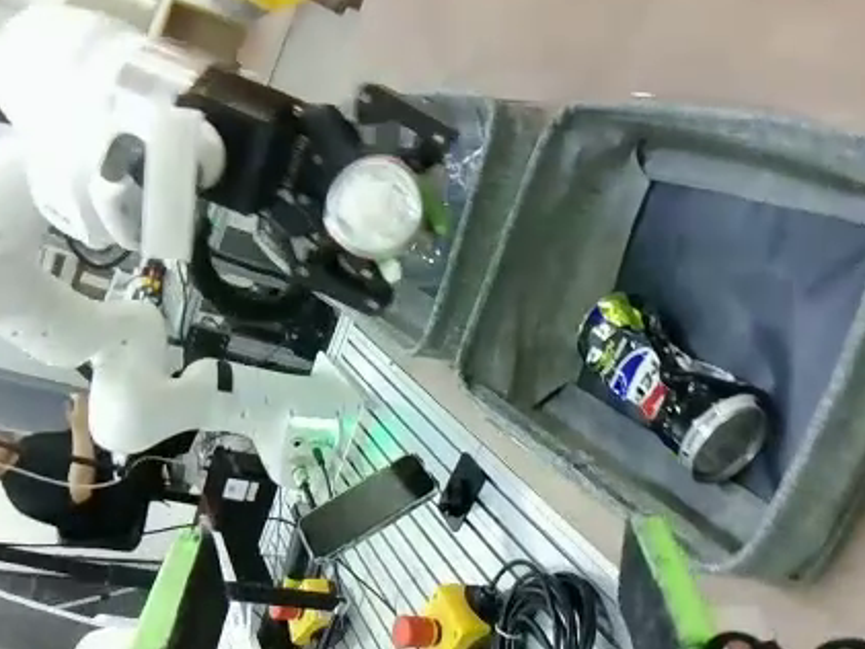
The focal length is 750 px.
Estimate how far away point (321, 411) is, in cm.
117.2
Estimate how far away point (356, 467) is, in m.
1.12
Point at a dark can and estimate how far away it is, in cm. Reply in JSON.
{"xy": [709, 415], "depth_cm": 36.7}
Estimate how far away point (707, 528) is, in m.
0.38
